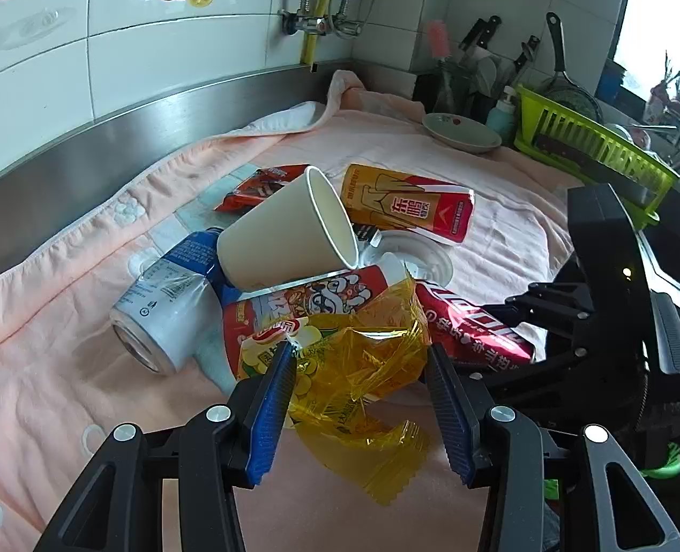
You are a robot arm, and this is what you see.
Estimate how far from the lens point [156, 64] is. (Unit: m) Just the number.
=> 0.316
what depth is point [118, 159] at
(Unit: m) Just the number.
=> 0.320
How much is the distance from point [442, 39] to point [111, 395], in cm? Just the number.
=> 85.3
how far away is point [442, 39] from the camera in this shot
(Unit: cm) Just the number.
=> 59.5
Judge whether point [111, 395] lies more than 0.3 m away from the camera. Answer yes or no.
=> No
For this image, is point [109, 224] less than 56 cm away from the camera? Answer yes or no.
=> Yes
